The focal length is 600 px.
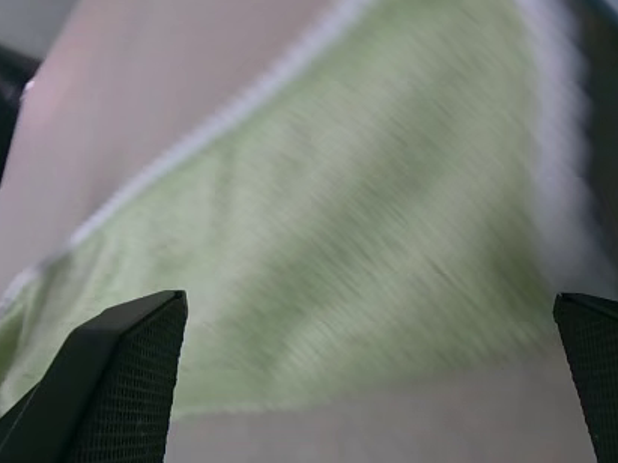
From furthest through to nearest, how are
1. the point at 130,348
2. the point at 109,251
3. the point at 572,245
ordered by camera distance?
the point at 109,251, the point at 572,245, the point at 130,348

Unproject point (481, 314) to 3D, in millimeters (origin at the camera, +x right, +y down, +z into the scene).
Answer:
(36, 18, 124)

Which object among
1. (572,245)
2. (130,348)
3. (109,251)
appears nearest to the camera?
(130,348)

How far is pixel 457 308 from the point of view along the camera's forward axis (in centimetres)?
12.9

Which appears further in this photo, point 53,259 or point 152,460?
point 53,259

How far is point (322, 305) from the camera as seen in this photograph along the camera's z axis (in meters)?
0.165

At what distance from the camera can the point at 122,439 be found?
69 millimetres

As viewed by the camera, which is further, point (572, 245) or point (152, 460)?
point (572, 245)

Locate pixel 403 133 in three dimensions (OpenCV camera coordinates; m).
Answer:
(0.024, -0.025, 0.151)

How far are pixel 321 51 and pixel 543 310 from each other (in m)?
0.120

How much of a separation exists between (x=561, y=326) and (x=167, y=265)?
18.3cm

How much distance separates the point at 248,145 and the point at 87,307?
0.488 ft

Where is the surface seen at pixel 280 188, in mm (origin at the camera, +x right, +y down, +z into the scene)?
(-9, -14, 194)

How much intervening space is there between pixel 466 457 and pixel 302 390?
56mm

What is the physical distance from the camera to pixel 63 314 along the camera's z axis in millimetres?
333

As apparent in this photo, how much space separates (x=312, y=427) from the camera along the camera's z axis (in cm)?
16.3

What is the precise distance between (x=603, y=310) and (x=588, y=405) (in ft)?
0.052

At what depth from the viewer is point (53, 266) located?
14.30 inches

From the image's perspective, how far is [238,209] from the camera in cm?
21.3

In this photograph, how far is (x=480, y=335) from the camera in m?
0.125

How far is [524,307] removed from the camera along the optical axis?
11.6 cm
